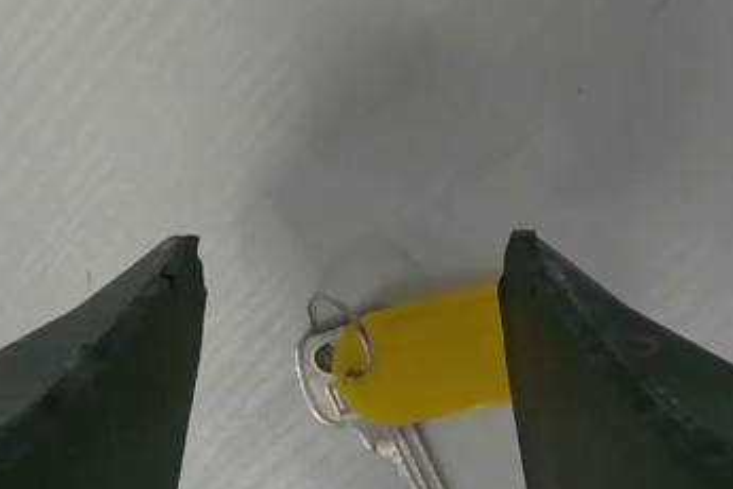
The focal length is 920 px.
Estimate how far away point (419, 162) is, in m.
0.169
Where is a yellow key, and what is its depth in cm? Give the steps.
Pixel: (428, 371)
Edges: (408, 303), (432, 418)
Span in pixels = sqrt((432 - 408)^2 + (418 - 303)^2) = 117 px
Actual span ≈ 2.2 cm
Distance = focal length * actual span / span in pixels = 920 * 2.2 / 117 = 17.3 cm
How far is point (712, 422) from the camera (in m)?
0.075
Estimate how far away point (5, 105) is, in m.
0.180
